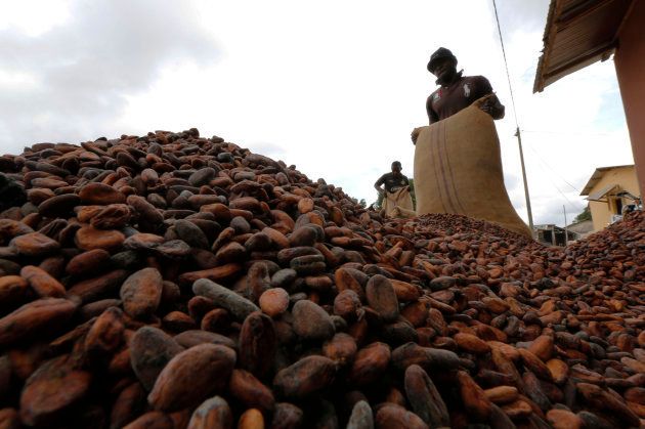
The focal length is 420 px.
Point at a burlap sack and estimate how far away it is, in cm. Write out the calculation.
Location: (464, 170)
Endpoints: (439, 121), (526, 236)
Span in pixels = √((526 - 439)² + (236 - 121)²) = 144 px
Physical span ≈ 92.0 cm
Depth = focal length · physical span / span in pixels = 420 · 92.0 / 144 = 268.3 cm
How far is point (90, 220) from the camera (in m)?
0.92
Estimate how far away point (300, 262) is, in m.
0.94
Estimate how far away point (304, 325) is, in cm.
84.3
